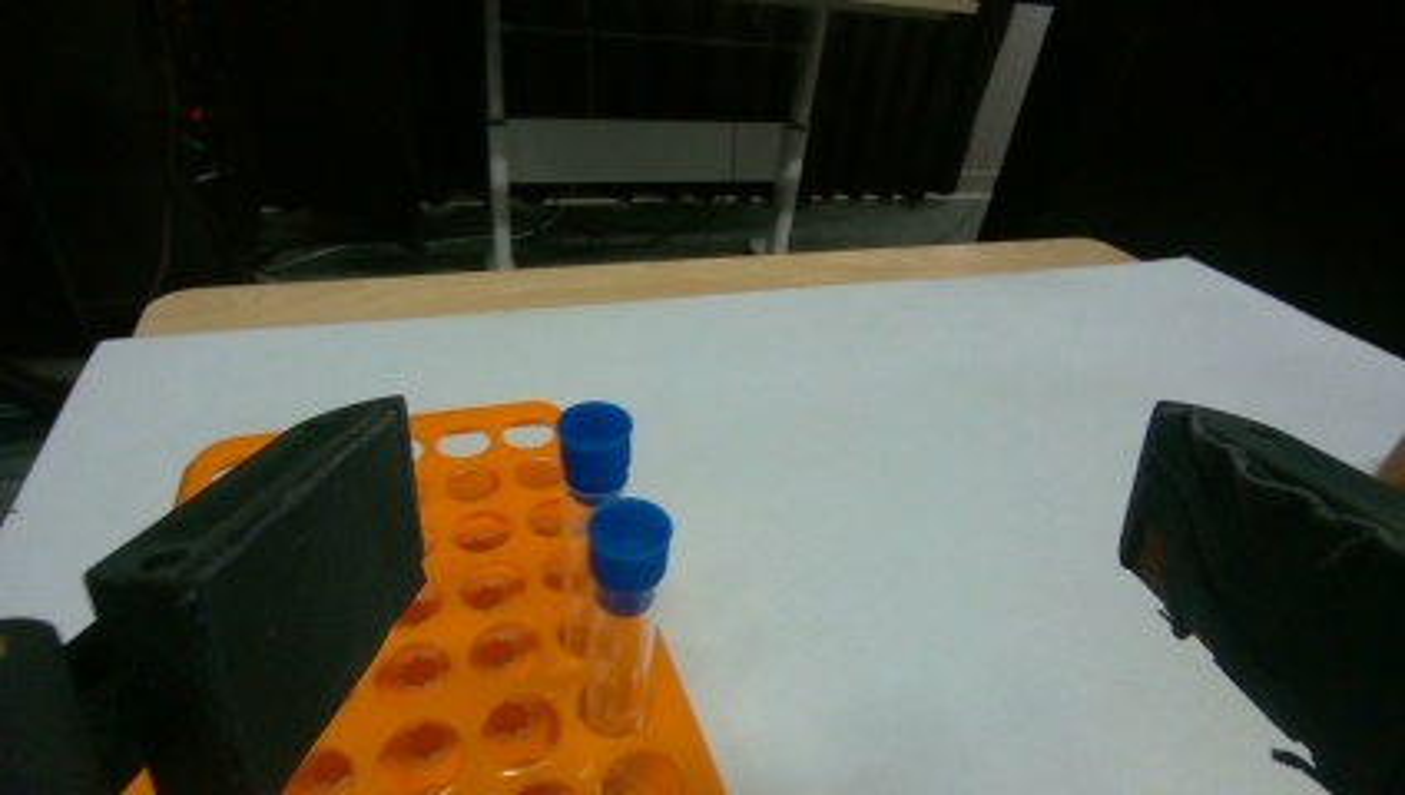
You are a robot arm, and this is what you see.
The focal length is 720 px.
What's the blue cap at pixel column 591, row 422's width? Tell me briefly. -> The real width of the blue cap at pixel column 591, row 422 is roughly 1.4 centimeters.
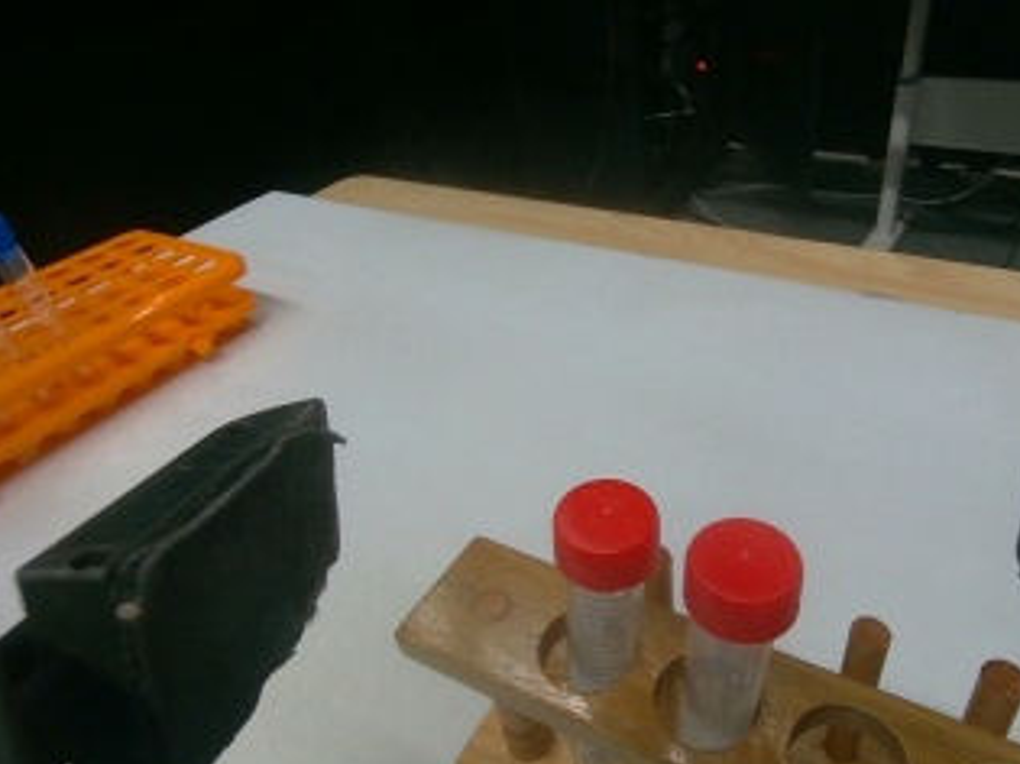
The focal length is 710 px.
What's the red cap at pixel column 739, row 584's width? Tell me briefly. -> The real width of the red cap at pixel column 739, row 584 is roughly 2.0 centimeters.
